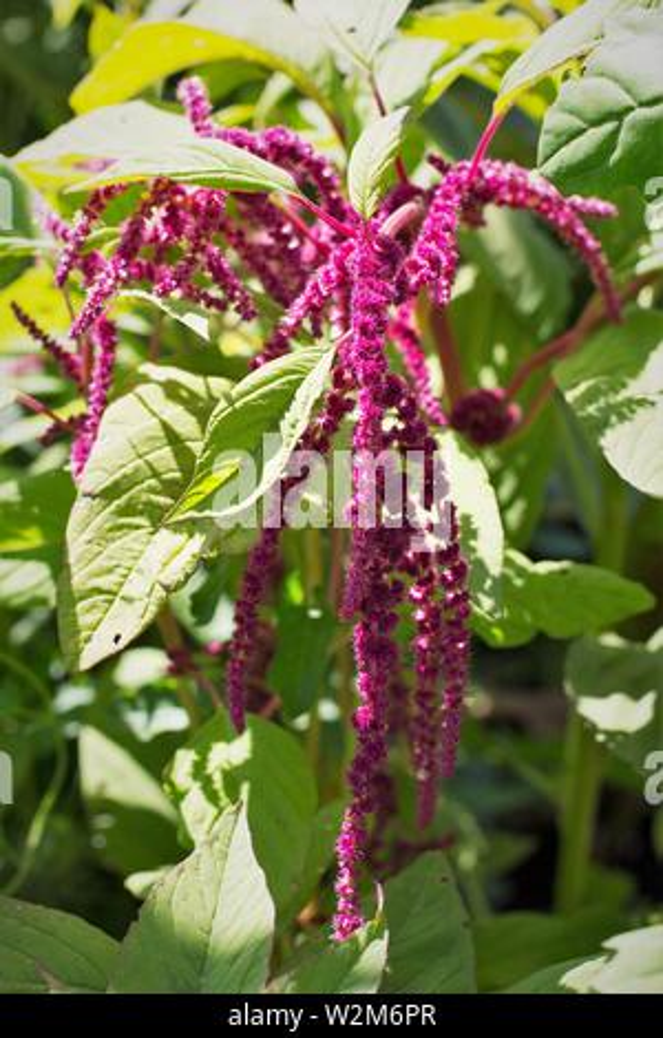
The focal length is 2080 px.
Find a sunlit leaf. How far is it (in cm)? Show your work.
Location: (204, 924)
Opposite edges: (155, 992), (250, 838)
Apparent size = sqrt((250 - 155)^2 + (992 - 838)^2) = 181 px
Actual size: about 7.2 cm
Distance from the camera = focal length * actual size / apparent size = 2080 * 7.2 / 181 = 82.7 cm
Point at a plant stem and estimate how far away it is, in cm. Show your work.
Location: (582, 738)
Opposite edges: (564, 911), (613, 473)
Apparent size = sqrt((613 - 564)^2 + (911 - 473)^2) = 441 px
Actual size: about 27.3 cm
Distance from the camera = focal length * actual size / apparent size = 2080 * 27.3 / 441 = 128.8 cm
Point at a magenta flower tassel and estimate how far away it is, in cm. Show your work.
Location: (96, 394)
Opposite edges: (78, 478), (109, 321)
Apparent size = sqrt((109 - 78)^2 + (478 - 321)^2) = 160 px
Actual size: about 6.9 cm
Distance from the camera = focal length * actual size / apparent size = 2080 * 6.9 / 160 = 89.7 cm
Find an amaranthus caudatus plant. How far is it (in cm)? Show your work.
Location: (365, 389)
Opposite edges: (193, 78), (425, 827)
Apparent size = sqrt((425 - 193)^2 + (827 - 78)^2) = 784 px
Actual size: about 33.3 cm
Distance from the camera = focal length * actual size / apparent size = 2080 * 33.3 / 784 = 88.3 cm
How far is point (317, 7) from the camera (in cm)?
95.1
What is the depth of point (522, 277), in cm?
120.4
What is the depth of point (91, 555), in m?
0.894
